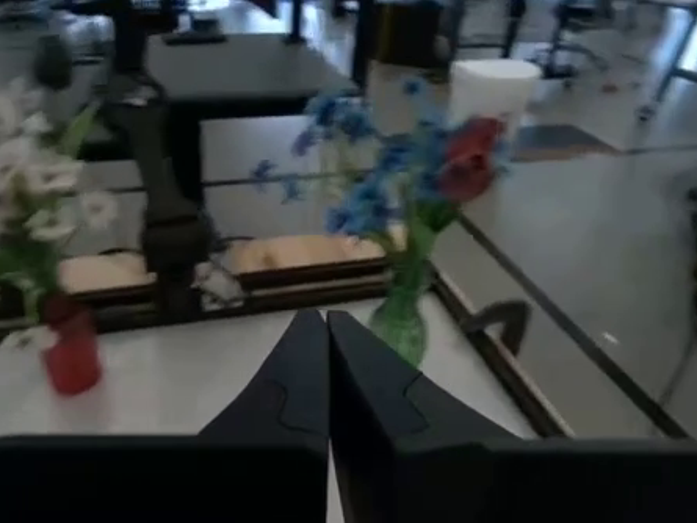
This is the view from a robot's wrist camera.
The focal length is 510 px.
Q: Would lifting the red vase at (72, 364) straight up in the picture leave it on the left side of the image?
A: yes
Q: Rotate this image 180 degrees: would the green vase at (395, 320) then appear higher than the flower at (50, 224)?
A: yes
Q: If the green vase at (395, 320) were knocked directly away from the red vase at (72, 364), would it slide toward the right or left edge of the picture?
A: right
Q: From the camera's view, to catch the green vase at (395, 320) before it topples sideways into the flower at (50, 224), put the support on its right or left side?
A: left
Q: Sweeping a ruler's edge top-to-bottom across the picture, which object does it meet first, the red vase at (72, 364) or the flower at (50, 224)?
A: the flower
